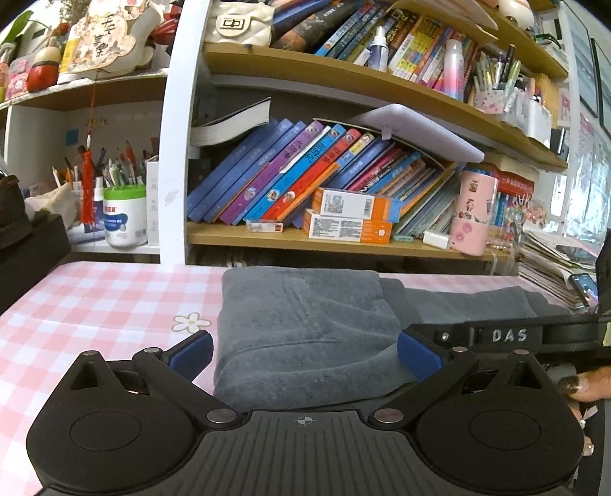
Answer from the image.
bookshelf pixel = column 325, row 244
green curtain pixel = Not in view.
